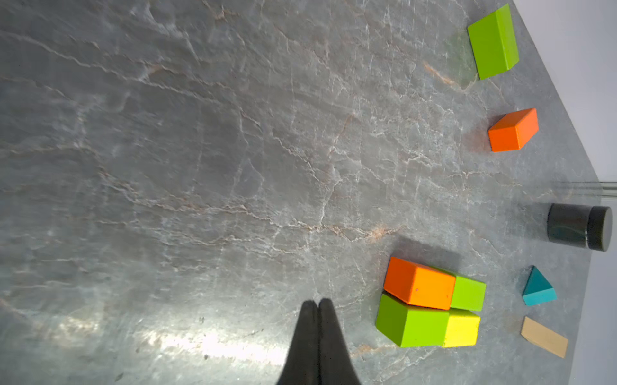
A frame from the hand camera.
How long would the orange brick @ (423,286) be if I held it up to a ruler? Answer in cm. No need to be exact. Digits only. 7
